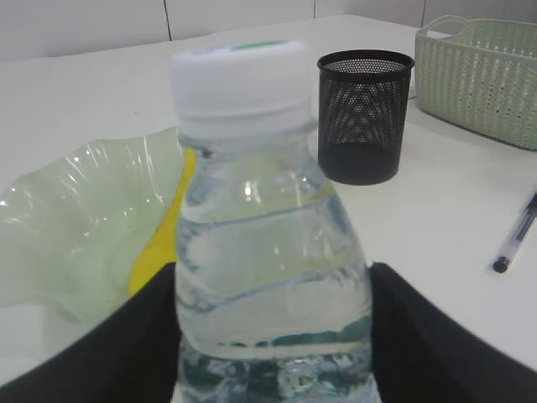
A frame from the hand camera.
i need the depth for the banana at (154,251)
In centimetres, please. Tell me briefly.

From the viewpoint of this photo, the banana at (154,251) is 25.4 centimetres away.

gap between jaw tips and the pale green plate at (75,219)? In centimetres, please. Tell me briefly.

The distance from the fingertips to the pale green plate at (75,219) is 24.2 centimetres.

Should the hand be moved left or right to match up with the banana at (154,251)? Tell me briefly.

To line up with the banana at (154,251), the gripper must shift left.

